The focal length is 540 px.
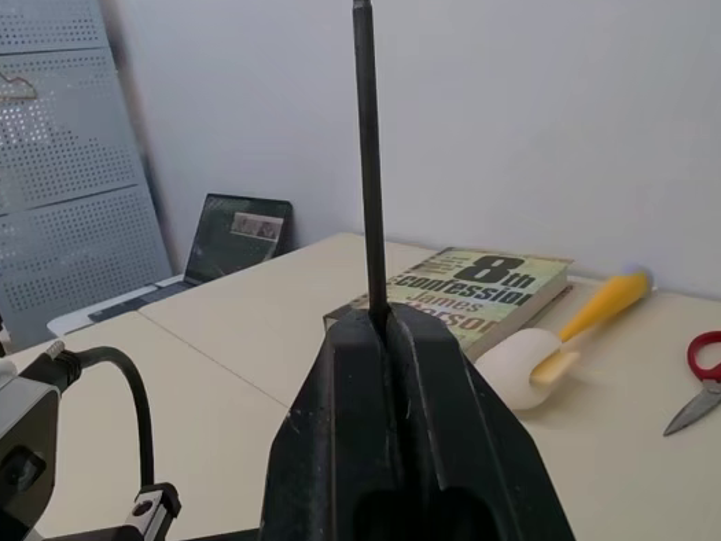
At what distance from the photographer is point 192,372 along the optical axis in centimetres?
56.3

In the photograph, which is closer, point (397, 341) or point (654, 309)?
point (397, 341)

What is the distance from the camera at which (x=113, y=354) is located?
21.1 centimetres

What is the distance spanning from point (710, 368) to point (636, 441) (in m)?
0.109

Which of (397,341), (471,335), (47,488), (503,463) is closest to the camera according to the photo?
(503,463)

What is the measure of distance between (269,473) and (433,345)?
2.9cm

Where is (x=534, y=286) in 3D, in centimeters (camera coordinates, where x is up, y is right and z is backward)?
(-1.7, 18.6, -58.7)

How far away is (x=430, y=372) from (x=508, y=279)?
0.567 metres

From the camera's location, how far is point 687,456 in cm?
35.9

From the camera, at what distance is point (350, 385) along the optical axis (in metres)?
0.070

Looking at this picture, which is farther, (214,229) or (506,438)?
(214,229)

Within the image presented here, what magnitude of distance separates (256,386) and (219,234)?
913mm

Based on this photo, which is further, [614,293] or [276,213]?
[276,213]

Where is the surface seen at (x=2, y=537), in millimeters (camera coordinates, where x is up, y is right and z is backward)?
(-66, -88, -125)

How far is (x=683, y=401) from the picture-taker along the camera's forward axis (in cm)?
41.4

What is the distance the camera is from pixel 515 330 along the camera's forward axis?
1.797 feet

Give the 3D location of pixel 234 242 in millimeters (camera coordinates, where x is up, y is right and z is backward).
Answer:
(69, -309, -1309)

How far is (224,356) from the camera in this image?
0.598m

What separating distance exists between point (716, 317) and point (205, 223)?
1.193 metres

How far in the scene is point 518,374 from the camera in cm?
42.2

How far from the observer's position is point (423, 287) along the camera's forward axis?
0.640m

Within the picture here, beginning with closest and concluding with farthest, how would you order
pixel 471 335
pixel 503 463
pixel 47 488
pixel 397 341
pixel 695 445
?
pixel 503 463 → pixel 397 341 → pixel 47 488 → pixel 695 445 → pixel 471 335

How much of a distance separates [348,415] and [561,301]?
0.590m
